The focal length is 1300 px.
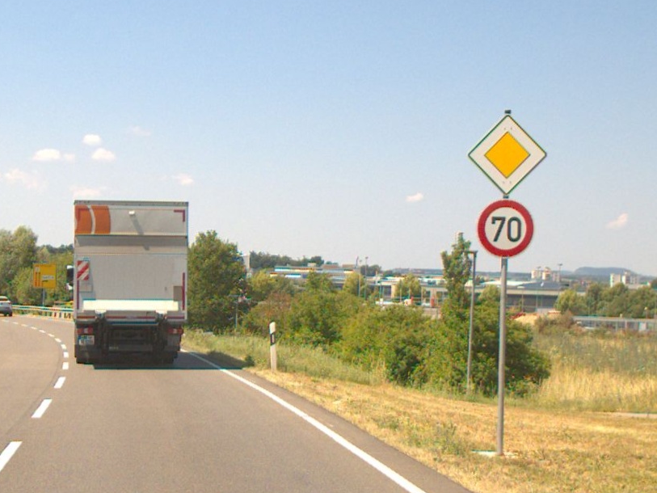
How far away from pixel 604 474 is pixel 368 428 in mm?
3701

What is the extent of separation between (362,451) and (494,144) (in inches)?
135

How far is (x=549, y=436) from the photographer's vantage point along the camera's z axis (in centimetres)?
1553

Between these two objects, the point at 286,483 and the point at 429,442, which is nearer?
the point at 286,483

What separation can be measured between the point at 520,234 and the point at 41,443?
17.7ft

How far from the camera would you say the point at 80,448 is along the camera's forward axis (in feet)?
42.2

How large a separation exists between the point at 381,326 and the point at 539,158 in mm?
47732

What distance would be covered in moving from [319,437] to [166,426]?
2.02 meters

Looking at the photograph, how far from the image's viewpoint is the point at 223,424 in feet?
50.6

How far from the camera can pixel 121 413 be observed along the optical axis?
55.0ft

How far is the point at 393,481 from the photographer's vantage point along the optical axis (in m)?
10.8

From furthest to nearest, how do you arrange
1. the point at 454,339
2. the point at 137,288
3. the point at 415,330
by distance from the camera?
the point at 415,330 → the point at 454,339 → the point at 137,288

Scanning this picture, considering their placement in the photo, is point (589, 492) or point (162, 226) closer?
point (589, 492)

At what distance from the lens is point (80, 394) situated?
19.8 meters

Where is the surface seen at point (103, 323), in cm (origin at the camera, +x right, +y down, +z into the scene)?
(-488, 159, 2806)

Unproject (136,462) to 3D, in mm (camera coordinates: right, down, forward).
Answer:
(-1767, 1901, 11866)

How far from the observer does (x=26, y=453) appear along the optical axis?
12.3 meters

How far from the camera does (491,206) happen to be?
1398 centimetres

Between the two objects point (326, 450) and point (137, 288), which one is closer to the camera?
point (326, 450)

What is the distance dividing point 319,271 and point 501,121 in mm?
61239

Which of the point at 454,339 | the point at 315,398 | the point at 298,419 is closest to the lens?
the point at 298,419

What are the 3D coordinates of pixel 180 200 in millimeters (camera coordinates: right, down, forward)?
(-3229, -958, 28465)

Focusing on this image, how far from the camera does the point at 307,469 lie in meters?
11.5
